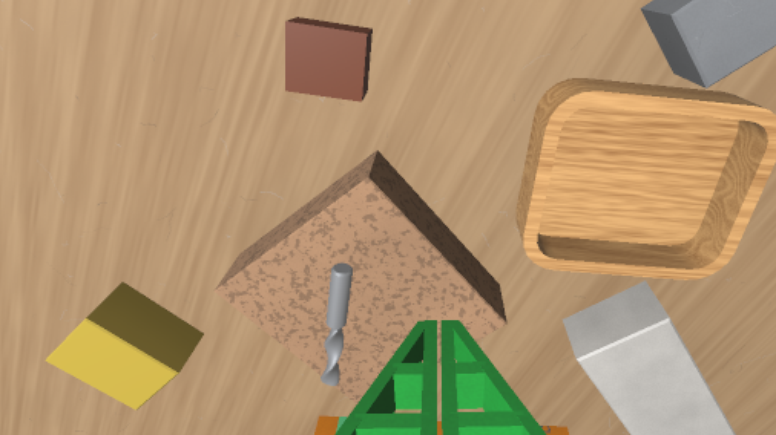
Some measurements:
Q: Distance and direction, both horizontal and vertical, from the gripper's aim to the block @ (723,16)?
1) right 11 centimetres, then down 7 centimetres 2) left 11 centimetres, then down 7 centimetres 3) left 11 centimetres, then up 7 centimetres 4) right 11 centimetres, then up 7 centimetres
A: 4) right 11 centimetres, then up 7 centimetres
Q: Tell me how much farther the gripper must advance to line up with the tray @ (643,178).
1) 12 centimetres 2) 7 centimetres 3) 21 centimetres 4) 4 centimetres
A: 1) 12 centimetres
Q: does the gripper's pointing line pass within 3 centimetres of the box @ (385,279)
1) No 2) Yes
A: 1) No
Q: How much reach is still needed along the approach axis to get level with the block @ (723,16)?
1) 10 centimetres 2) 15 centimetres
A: 1) 10 centimetres
